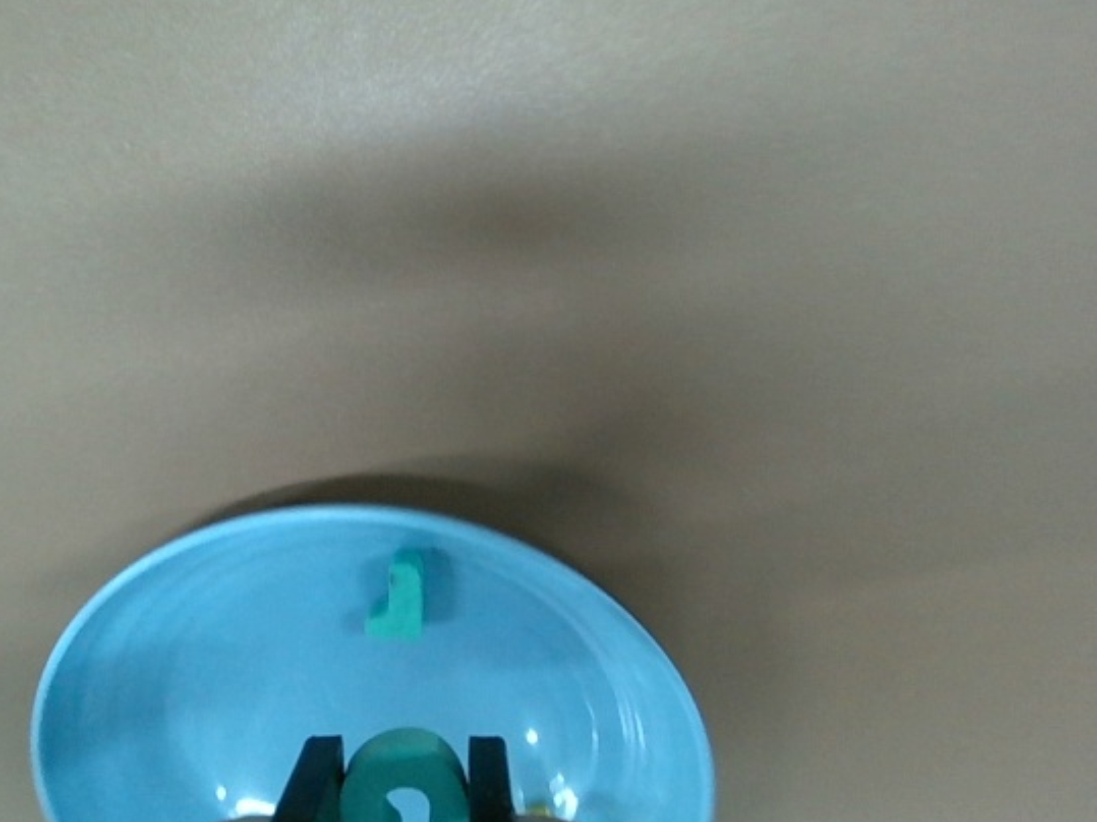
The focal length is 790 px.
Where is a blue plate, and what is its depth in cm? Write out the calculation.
Pixel: (226, 652)
Edge pixels: (40, 692), (681, 680)
Apparent size = √((681 - 40)² + (692 - 680)²) = 641 px
True size ≈ 17.2 cm
Distance = focal length × true size / apparent size = 790 × 17.2 / 641 = 21.2 cm
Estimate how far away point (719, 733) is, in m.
0.243
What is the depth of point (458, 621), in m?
0.223
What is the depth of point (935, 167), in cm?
17.3
